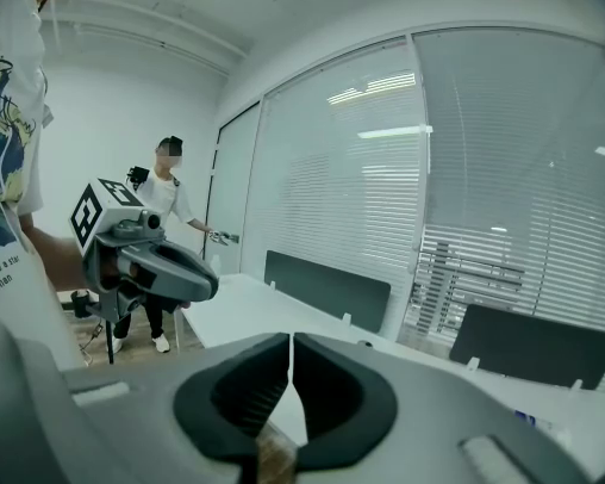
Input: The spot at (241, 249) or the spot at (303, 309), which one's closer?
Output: spot at (303, 309)
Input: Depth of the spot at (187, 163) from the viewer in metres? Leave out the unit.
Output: 1.99
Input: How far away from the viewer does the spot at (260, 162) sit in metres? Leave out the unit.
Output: 1.36
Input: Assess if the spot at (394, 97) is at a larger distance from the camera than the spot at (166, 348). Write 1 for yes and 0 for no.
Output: 0
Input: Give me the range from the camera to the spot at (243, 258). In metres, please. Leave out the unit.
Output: 1.42
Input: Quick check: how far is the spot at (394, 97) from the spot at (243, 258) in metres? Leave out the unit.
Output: 1.47
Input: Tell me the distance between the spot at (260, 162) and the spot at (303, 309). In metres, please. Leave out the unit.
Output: 1.14
